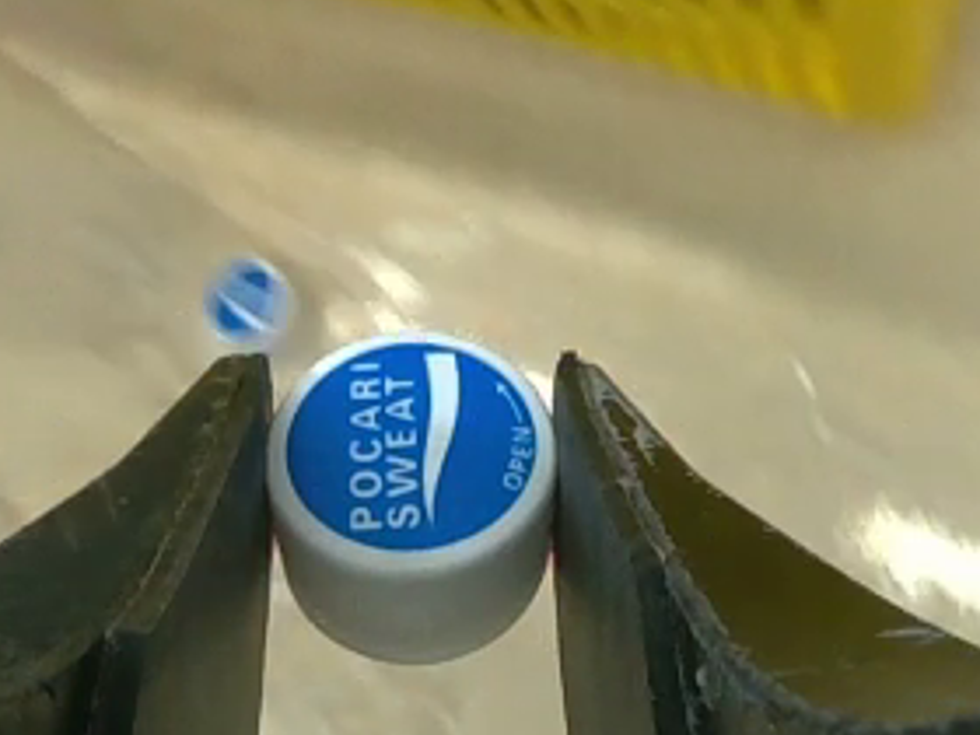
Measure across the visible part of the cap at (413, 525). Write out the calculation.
True size ≈ 3.3 cm
Edges: (413, 334), (413, 663)
Apparent size = 663 − 334 = 329 px
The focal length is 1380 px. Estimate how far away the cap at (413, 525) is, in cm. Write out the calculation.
Distance = focal length × true size ÷ apparent size = 1380 × 3.3 ÷ 329 = 13.8 cm
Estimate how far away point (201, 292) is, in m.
0.45
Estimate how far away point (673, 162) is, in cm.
40.7
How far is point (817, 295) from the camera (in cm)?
37.8
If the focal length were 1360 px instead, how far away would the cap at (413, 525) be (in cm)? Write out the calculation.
Distance = focal length × true size ÷ apparent size = 1360 × 3.3 ÷ 329 = 13.6 cm
